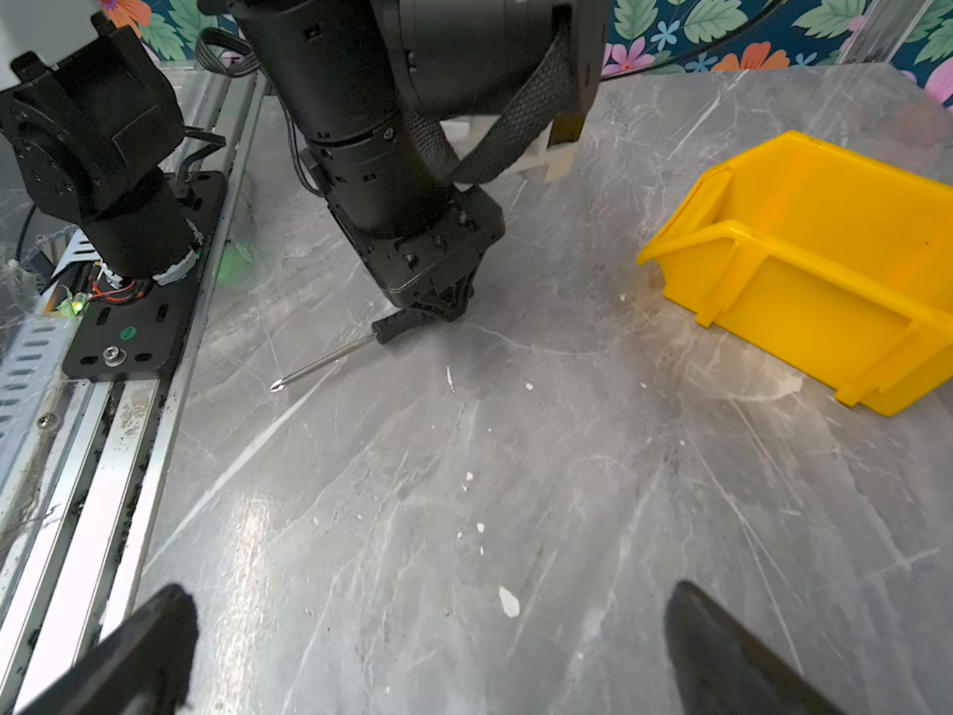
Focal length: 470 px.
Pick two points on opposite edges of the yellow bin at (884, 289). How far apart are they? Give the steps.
Real size ≈ 13.0 cm
Edge pixels: (810, 374), (883, 164)
Size in the image = sqrt((883 - 810)^2 + (374 - 164)^2) = 222 px
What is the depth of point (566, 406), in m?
0.299
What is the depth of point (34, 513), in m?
0.267
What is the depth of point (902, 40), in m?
0.536
